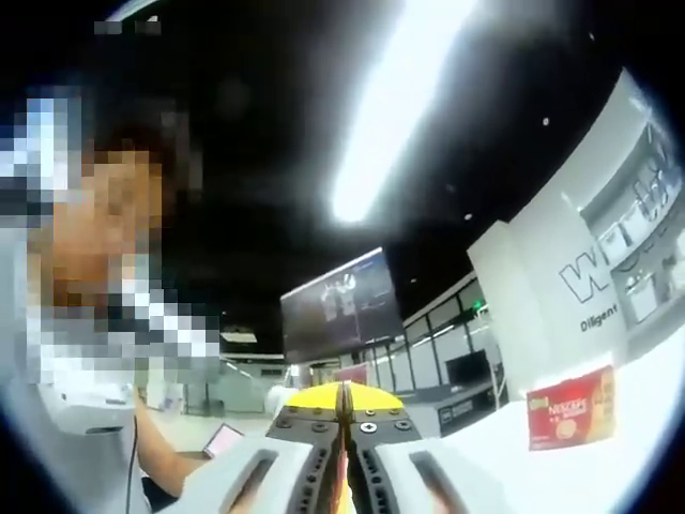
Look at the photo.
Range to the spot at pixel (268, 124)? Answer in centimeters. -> 133.8 centimeters
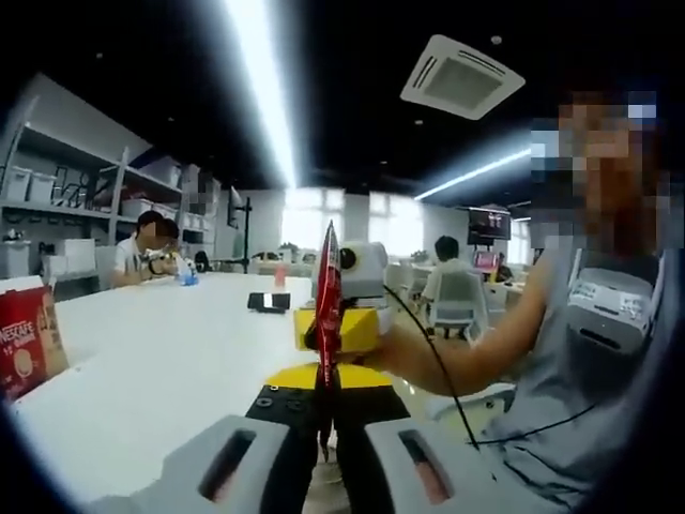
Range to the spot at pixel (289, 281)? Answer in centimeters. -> 164.1 centimeters
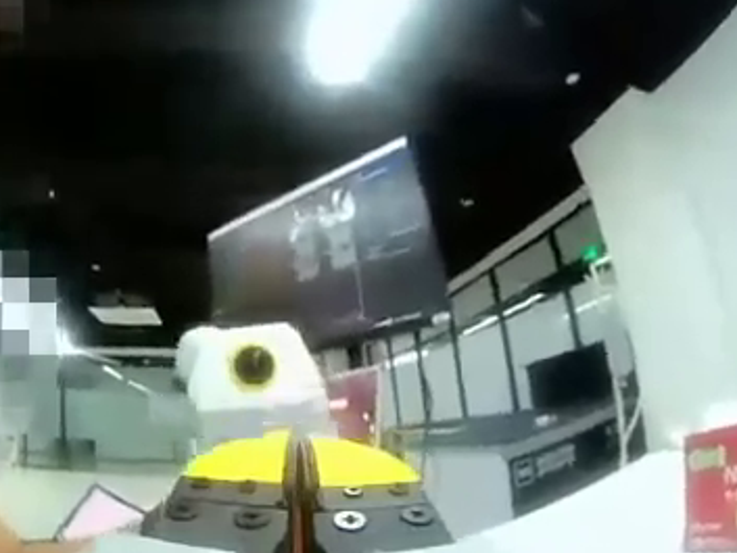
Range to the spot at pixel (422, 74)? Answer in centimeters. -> 211.1 centimeters
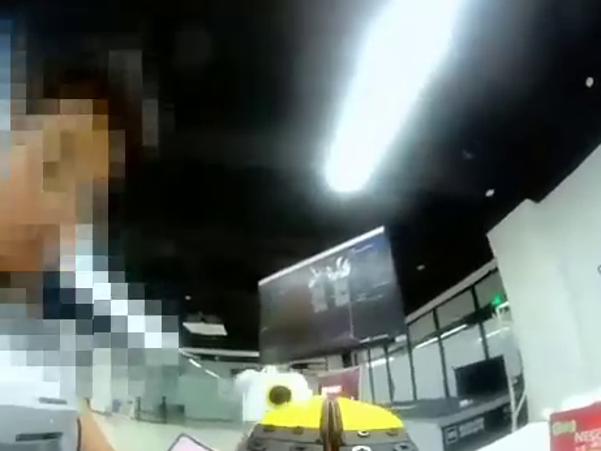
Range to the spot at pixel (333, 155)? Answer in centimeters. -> 202.0 centimeters
